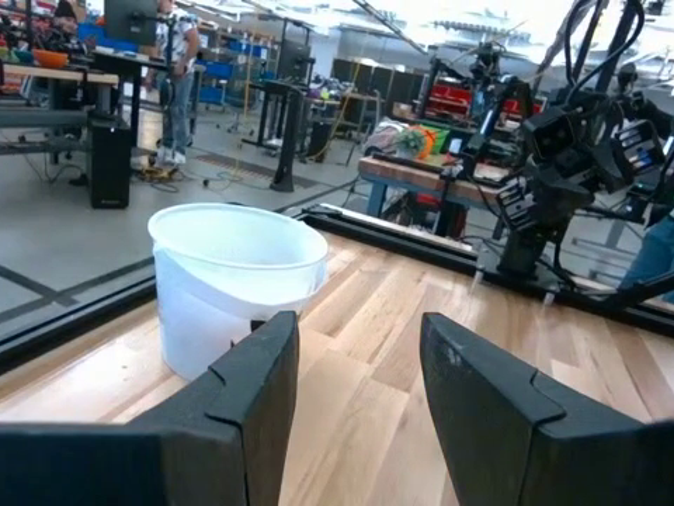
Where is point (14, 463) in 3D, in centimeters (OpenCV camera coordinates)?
(-2.5, 1.6, 3.4)

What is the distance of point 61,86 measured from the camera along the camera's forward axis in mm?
3371

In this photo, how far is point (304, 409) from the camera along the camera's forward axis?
36.3cm

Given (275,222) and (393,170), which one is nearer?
(275,222)

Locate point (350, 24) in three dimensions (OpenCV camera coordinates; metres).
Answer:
(0.127, -2.216, 4.420)

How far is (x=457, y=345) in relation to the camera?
0.087m

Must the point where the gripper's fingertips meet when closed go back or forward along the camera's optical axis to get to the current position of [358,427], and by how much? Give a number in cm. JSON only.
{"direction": "forward", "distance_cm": 24.7}

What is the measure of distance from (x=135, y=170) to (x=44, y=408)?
4.265m

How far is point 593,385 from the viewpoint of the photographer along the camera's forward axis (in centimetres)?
49.3

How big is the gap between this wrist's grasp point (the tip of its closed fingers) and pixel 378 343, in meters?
0.386

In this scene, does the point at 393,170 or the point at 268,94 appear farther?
the point at 268,94

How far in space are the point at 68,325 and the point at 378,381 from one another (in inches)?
10.85

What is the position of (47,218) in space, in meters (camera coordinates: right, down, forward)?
(-1.873, -0.223, 2.862)

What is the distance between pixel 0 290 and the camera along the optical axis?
1993mm

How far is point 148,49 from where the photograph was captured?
4141 millimetres

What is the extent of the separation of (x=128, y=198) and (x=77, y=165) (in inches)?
35.30

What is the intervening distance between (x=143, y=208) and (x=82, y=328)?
130.34 inches

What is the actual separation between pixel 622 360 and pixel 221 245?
501 millimetres

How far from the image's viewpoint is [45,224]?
9.144ft

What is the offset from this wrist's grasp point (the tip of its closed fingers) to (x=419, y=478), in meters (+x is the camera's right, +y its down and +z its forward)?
(0.051, 0.139, 0.210)

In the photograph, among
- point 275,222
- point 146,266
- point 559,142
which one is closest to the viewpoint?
point 275,222

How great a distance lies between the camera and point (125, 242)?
9.098 ft

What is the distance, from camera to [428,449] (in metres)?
0.349

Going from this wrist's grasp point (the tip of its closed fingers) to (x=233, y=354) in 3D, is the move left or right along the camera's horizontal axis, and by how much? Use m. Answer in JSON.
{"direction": "left", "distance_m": 0.025}

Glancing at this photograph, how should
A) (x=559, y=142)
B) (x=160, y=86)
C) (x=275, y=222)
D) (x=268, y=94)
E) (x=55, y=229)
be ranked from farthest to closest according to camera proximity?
(x=268, y=94) > (x=160, y=86) > (x=55, y=229) > (x=559, y=142) > (x=275, y=222)

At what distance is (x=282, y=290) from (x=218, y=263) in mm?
52

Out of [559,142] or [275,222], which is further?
[559,142]
